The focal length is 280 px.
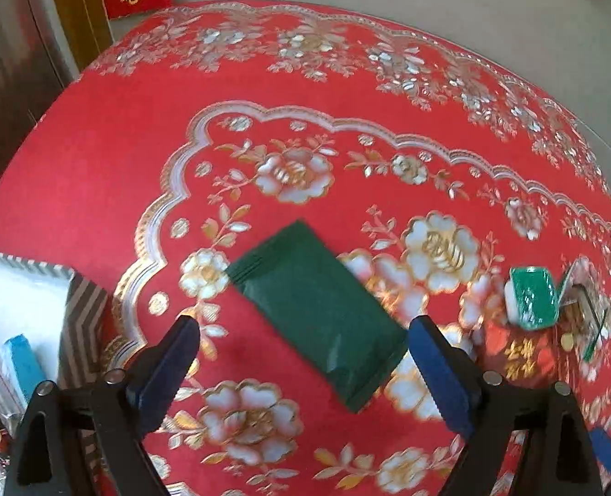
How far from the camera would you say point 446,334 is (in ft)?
0.478

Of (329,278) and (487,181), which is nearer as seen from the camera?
(329,278)

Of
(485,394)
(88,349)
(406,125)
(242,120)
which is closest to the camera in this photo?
(485,394)

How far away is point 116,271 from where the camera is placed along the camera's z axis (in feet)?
0.449

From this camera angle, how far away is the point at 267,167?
0.175 metres

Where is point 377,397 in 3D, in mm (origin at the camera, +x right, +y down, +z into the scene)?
(37, 77, 128)

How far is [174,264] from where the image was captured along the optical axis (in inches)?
5.66

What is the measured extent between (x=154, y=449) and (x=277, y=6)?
51.1 cm

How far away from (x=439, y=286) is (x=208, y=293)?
13.3cm

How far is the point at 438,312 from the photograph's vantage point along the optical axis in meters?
0.150

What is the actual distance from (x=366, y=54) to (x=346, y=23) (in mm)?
99

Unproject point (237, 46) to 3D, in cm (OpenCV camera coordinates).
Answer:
(-7.3, -21.8, 24.1)

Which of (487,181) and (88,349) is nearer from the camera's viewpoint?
(88,349)

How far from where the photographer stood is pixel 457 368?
0.075 metres

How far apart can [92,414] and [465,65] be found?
0.498m

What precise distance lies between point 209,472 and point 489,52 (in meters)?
0.643

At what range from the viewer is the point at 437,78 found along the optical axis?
26.1 centimetres

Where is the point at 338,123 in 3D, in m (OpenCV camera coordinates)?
(0.025, -0.095, 0.201)

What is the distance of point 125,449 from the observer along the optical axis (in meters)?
0.041

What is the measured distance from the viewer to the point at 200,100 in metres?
0.198

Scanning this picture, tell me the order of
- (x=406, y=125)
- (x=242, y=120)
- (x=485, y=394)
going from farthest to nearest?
(x=406, y=125) > (x=242, y=120) > (x=485, y=394)

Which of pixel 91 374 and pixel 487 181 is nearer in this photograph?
pixel 91 374

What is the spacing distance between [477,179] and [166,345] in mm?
242
